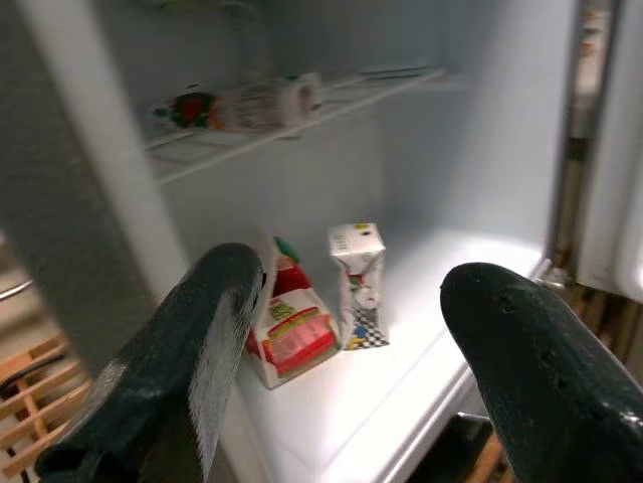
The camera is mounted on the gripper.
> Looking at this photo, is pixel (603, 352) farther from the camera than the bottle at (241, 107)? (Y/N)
N.
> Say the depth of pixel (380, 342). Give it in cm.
Approximately 35.4 centimetres.
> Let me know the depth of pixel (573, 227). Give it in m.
Approximately 0.422 metres.
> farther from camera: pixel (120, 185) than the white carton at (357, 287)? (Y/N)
N.
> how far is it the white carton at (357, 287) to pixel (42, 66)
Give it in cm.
Approximately 27.1 centimetres.
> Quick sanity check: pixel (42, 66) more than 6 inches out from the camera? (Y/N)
N.
